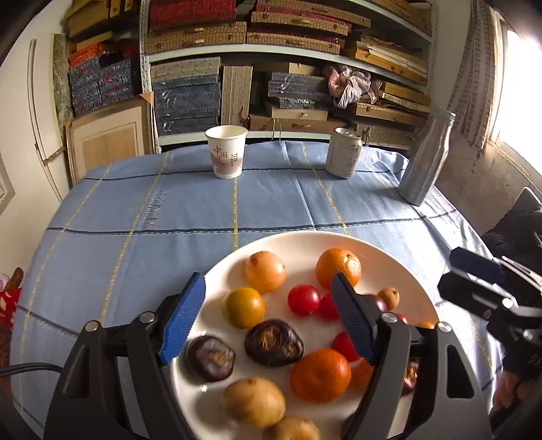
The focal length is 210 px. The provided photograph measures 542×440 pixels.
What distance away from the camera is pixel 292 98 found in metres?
1.03

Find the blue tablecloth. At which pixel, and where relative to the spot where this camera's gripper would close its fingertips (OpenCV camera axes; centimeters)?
(169, 210), offset (-15.1, -5.4, 16.7)

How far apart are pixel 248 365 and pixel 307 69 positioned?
1380 millimetres

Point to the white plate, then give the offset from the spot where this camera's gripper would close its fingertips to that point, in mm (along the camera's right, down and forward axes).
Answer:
(298, 244), offset (33, -12, 93)

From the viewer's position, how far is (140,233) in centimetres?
25.8

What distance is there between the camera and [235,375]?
0.14m

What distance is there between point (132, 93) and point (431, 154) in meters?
1.40

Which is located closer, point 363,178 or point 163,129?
point 363,178

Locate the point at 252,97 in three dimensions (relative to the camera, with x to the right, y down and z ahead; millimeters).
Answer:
(-95, -775, 1120)

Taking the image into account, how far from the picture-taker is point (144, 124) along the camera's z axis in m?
0.89

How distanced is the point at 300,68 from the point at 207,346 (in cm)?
133.0

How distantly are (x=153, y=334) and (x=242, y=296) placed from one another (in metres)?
0.10

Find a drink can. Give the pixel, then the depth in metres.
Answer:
(344, 152), 0.359 metres

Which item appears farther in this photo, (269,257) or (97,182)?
(97,182)

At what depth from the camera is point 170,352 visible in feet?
0.21

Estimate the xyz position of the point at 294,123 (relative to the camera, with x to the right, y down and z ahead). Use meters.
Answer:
(0.156, -0.593, 1.129)

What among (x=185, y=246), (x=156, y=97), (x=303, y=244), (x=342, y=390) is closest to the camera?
(x=342, y=390)

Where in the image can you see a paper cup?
(226, 151)

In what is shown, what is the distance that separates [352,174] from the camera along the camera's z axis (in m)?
0.39

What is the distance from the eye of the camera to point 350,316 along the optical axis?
0.279 feet

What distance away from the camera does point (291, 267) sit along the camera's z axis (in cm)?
21.8
